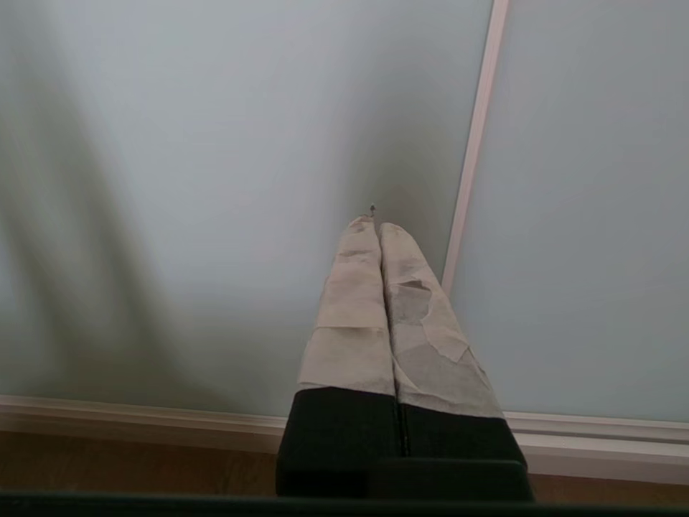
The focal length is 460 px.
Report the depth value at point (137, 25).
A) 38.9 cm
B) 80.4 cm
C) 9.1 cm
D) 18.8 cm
A
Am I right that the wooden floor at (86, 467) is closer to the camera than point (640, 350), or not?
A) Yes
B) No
B
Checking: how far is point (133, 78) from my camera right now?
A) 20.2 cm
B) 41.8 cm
B
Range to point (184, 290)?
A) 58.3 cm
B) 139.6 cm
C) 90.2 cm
A
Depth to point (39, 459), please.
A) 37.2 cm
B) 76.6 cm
B
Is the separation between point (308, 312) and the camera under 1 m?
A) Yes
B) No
A
